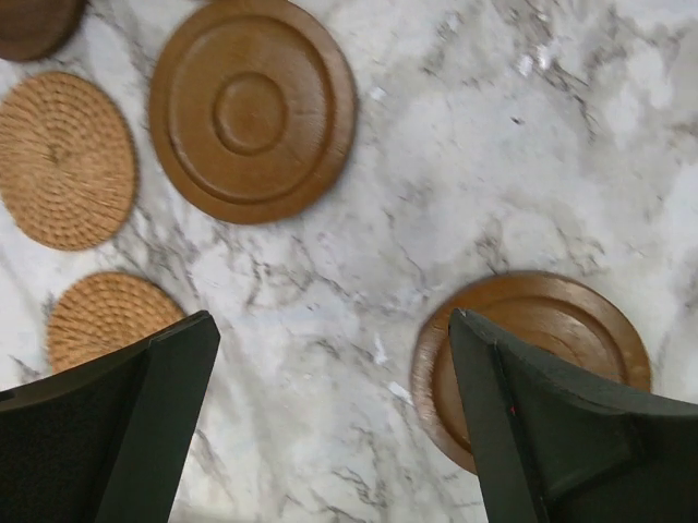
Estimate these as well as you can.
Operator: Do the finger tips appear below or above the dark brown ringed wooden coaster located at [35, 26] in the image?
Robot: Below
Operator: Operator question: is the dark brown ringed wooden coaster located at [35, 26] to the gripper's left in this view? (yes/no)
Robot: Yes
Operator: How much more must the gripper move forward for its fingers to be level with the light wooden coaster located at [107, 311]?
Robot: 6.1 centimetres
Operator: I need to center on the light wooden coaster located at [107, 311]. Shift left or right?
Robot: Left
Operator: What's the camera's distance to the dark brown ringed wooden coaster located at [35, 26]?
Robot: 22.9 centimetres
